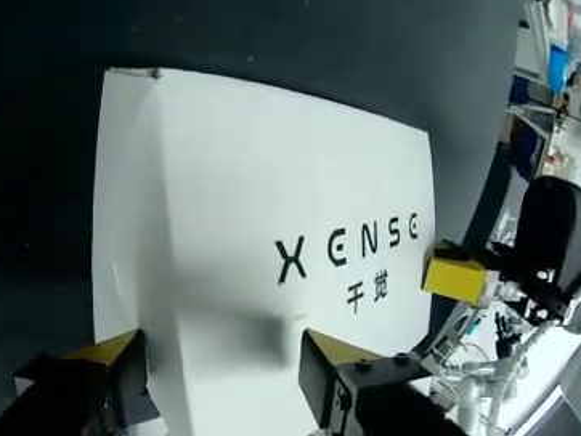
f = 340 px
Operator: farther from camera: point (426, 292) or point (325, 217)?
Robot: Point (426, 292).
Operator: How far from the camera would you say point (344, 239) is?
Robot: 14.4 cm.
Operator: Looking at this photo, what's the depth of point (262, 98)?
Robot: 10.8 cm.
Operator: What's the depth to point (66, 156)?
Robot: 10.4 cm.
